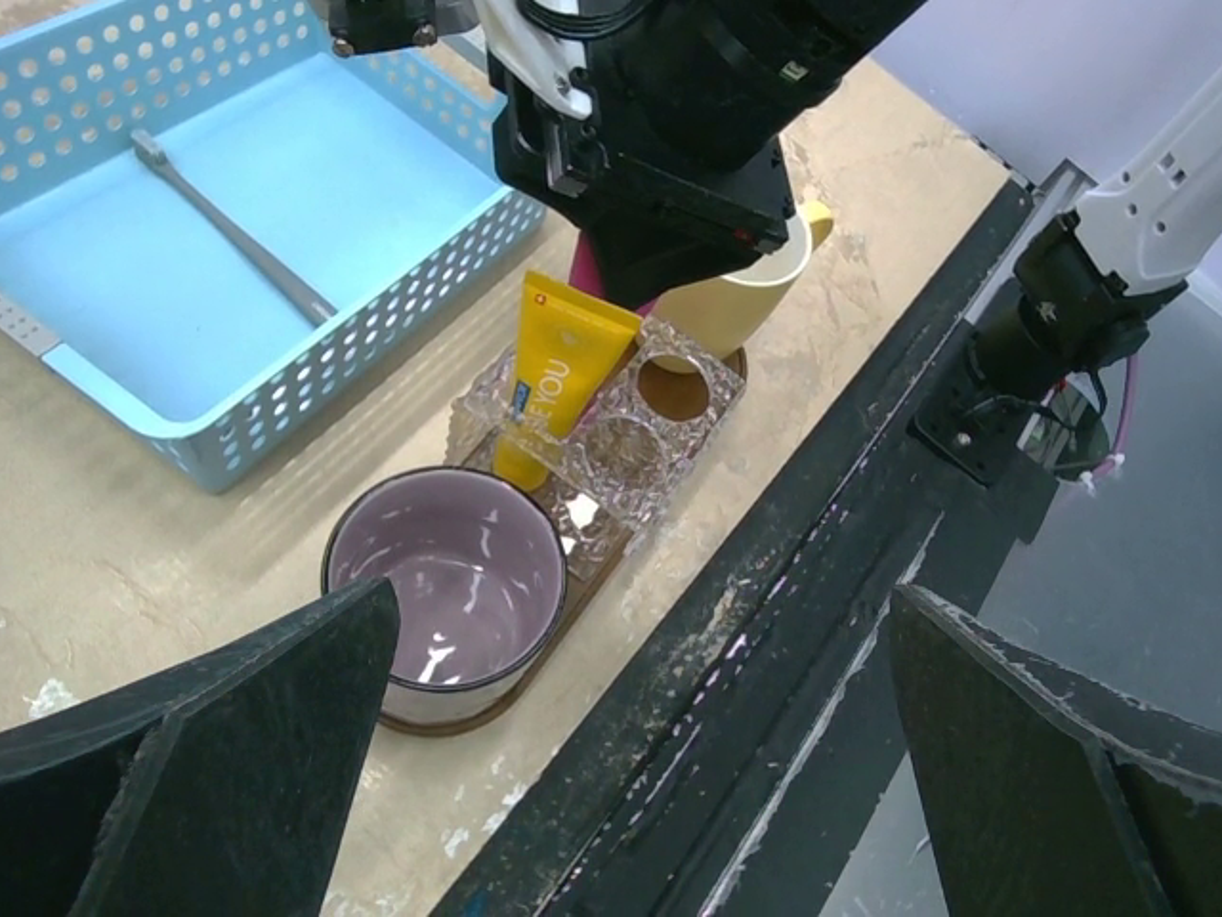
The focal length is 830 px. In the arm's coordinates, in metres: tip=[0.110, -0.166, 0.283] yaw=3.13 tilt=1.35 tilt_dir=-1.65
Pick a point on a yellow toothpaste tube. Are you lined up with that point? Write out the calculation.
Yellow toothpaste tube: pixel (577, 329)
Going straight down, the gripper lands at: (481, 790)
Error right in the image ~ 0.002 m
Error up in the image ~ 0.145 m
Image right, in the arm's axes = (cos(yaw), sin(yaw)) = (cos(3.13), sin(3.13)) = (-1.000, 0.012)
Image up, in the arm's axes = (-sin(yaw), cos(yaw)) = (-0.012, -1.000)
Move = error right * image right + error up * image up = 0.002 * (-1.000, 0.012) + 0.145 * (-0.012, -1.000) = (-0.004, -0.145) m
Goal = tip + move = (0.110, -0.166) + (-0.004, -0.145) = (0.106, -0.311) m
Distance to move = sqrt((-0.004)**2 + (-0.145)**2) = 0.145 m
Lined up (within 0.02 m)? 0.145 >= 0.02, so no
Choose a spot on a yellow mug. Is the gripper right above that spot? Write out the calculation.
Yellow mug: pixel (718, 310)
Going straight down, the gripper lands at: (481, 790)
Error right in the image ~ 0.082 m
Error up in the image ~ 0.220 m
Image right, in the arm's axes = (cos(yaw), sin(yaw)) = (cos(3.13), sin(3.13)) = (-1.000, 0.012)
Image up, in the arm's axes = (-sin(yaw), cos(yaw)) = (-0.012, -1.000)
Move = error right * image right + error up * image up = 0.082 * (-1.000, 0.012) + 0.220 * (-0.012, -1.000) = (-0.085, -0.219) m
Goal = tip + move = (0.110, -0.166) + (-0.085, -0.219) = (0.025, -0.385) m
Distance to move = sqrt((-0.085)**2 + (-0.219)**2) = 0.235 m
Lined up (within 0.02 m)? 0.235 >= 0.02, so no
